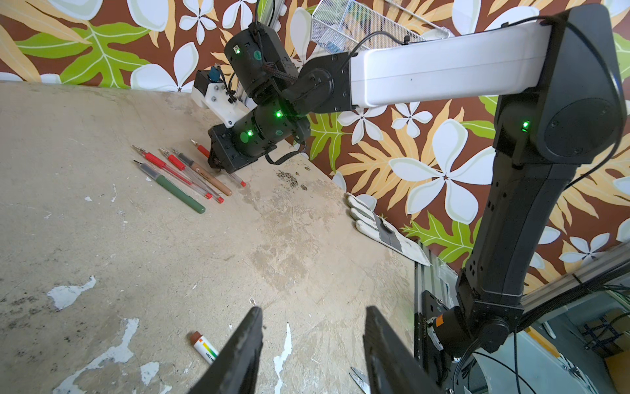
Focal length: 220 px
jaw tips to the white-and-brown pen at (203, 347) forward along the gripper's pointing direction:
2.6 inches.
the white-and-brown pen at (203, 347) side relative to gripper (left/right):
Left.
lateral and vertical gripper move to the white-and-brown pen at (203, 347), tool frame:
Left by 4.2 inches, down by 5.2 inches.
